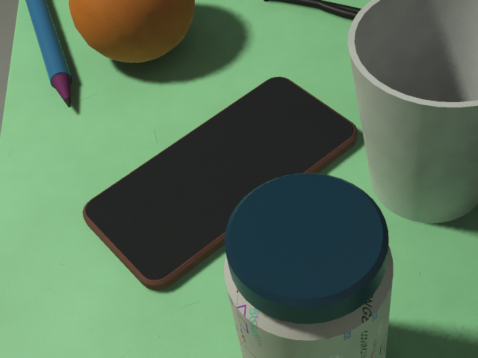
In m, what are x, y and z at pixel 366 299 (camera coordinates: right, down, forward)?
(0.042, 0.040, 0.246)

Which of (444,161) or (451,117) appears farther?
(444,161)

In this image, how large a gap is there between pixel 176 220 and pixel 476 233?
15.4cm

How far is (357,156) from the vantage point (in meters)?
0.415

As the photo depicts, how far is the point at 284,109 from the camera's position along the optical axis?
43.3 cm

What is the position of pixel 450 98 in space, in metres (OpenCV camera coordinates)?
(0.112, -0.043, 0.391)

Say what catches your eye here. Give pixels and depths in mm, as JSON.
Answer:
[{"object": "phone", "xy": [213, 177], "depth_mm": 405}]

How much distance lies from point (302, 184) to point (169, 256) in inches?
5.08

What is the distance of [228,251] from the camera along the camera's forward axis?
9.91 inches

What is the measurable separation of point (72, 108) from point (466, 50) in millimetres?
240

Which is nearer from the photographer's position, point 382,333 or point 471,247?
point 382,333

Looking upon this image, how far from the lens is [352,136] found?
41.4 cm

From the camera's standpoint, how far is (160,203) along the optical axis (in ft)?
1.305

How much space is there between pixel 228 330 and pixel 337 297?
128 millimetres

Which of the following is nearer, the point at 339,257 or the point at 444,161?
the point at 339,257

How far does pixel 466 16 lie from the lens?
1.170 feet

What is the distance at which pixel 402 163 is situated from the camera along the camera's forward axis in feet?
1.125

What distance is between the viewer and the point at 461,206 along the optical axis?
37.0 centimetres
